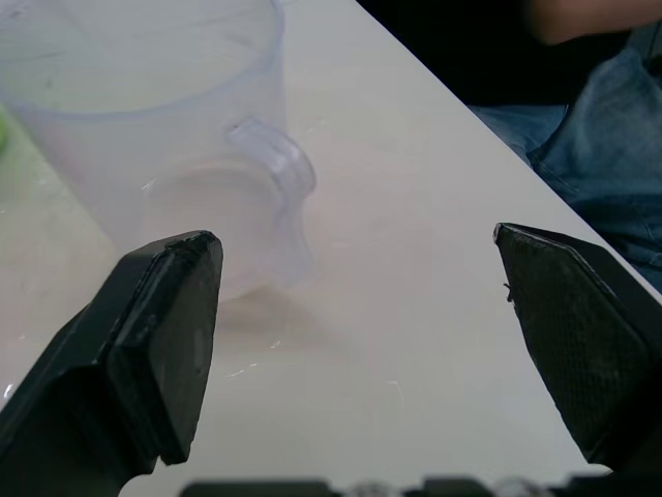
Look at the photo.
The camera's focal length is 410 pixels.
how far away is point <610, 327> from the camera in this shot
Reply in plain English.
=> The depth of point <610, 327> is 60mm.
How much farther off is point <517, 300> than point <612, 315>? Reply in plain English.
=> The depth of point <517, 300> exceeds that of point <612, 315> by 31mm.
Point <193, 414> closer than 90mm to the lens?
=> yes
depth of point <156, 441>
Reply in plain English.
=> The range from the camera to point <156, 441> is 64mm.
